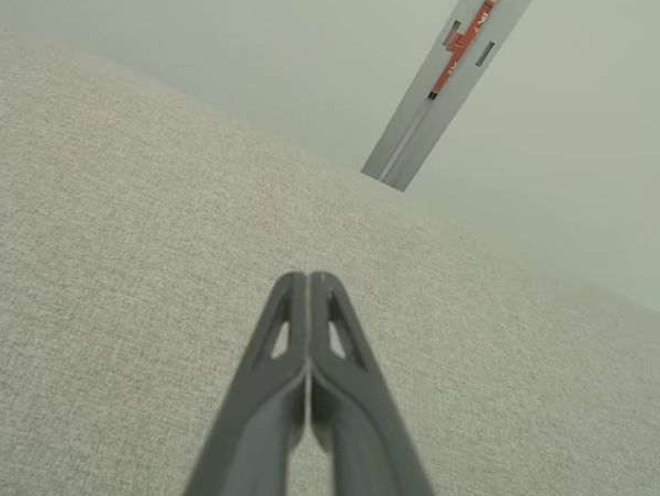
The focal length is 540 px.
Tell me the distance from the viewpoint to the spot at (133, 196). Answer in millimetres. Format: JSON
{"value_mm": 310}
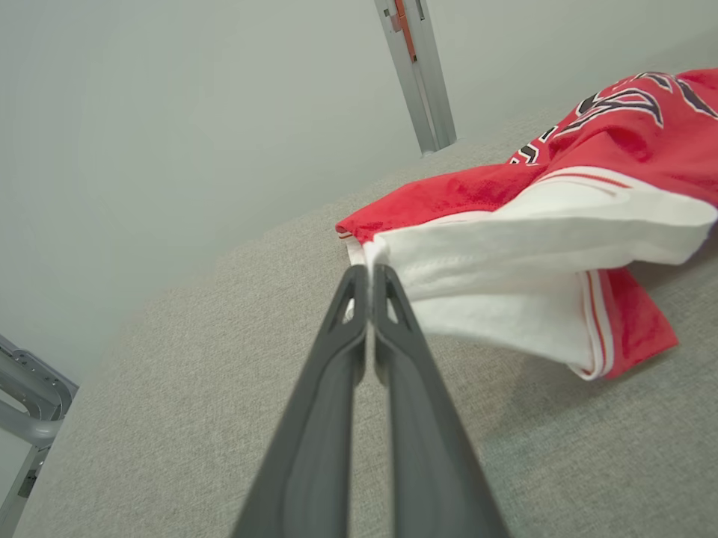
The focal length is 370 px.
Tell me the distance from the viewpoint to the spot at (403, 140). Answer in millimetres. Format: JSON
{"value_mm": 729}
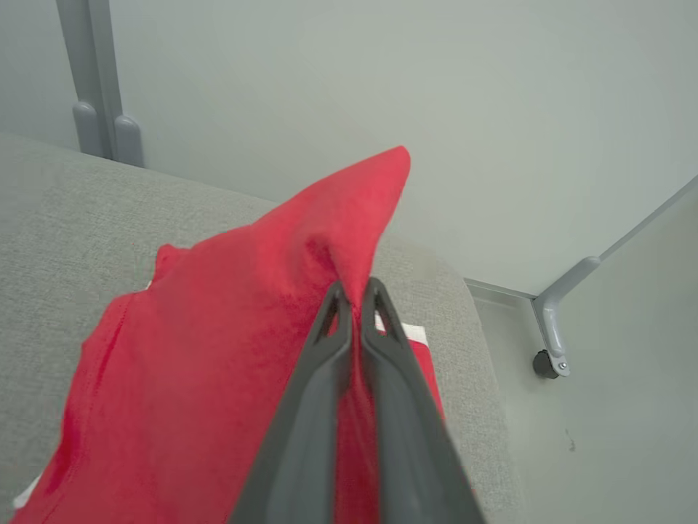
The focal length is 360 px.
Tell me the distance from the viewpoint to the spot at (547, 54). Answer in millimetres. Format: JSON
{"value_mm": 489}
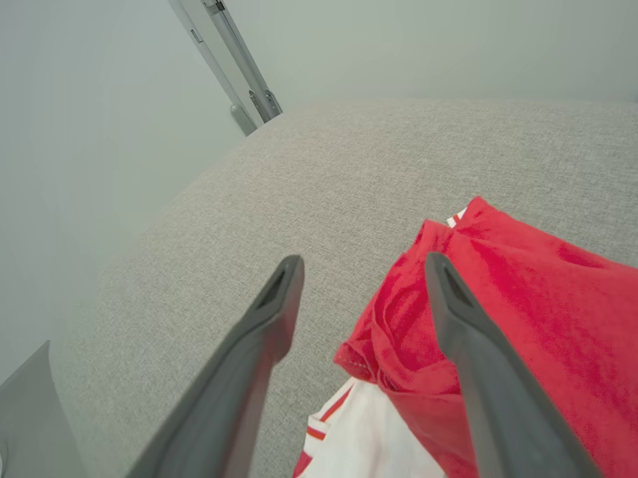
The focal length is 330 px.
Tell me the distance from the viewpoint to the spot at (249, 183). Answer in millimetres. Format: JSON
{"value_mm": 404}
